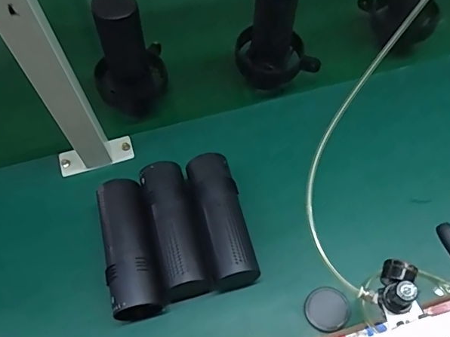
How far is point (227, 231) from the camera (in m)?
0.485
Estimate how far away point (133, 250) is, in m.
0.475
